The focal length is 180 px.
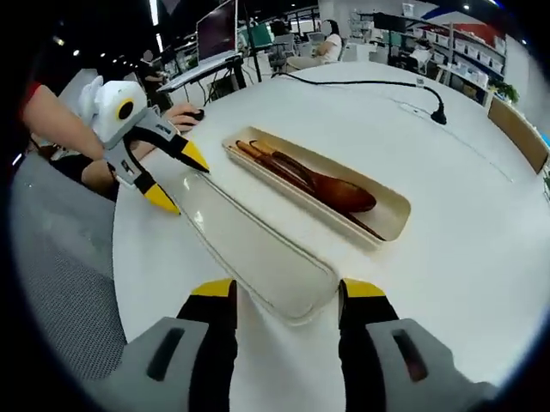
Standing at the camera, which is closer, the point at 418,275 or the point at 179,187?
the point at 418,275

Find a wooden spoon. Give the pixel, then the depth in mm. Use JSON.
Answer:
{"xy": [340, 192], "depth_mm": 156}

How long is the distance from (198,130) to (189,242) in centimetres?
27.5

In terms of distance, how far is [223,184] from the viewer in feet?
0.687

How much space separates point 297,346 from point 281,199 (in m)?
0.133

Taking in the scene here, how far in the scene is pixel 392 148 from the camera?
0.668 ft

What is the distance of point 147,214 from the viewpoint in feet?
0.681

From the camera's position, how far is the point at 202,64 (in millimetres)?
556

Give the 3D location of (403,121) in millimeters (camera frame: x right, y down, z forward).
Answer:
(209, -139, 247)

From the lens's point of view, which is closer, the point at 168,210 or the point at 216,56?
the point at 168,210

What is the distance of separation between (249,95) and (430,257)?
509mm

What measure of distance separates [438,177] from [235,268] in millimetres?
246

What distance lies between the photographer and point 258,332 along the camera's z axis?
107 mm

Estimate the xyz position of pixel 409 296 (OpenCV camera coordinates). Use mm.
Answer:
(96, 74, 100)

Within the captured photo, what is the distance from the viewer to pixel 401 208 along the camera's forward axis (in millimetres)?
125

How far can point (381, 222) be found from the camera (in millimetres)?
132

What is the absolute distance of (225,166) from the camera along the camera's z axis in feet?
0.765

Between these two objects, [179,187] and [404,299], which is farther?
[179,187]
